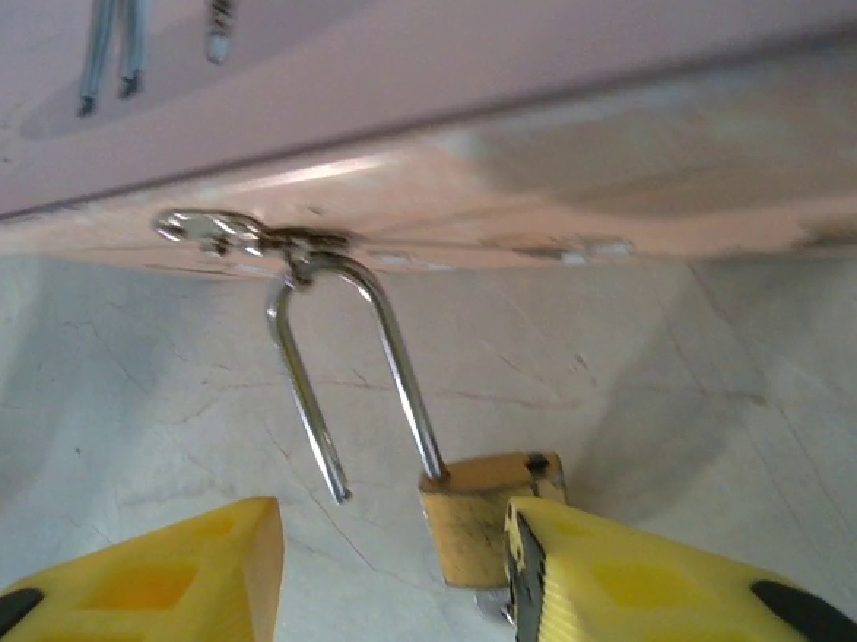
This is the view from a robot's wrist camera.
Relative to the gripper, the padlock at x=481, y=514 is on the right.
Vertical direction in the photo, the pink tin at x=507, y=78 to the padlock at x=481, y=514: down.
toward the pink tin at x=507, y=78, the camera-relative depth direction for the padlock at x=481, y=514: closer
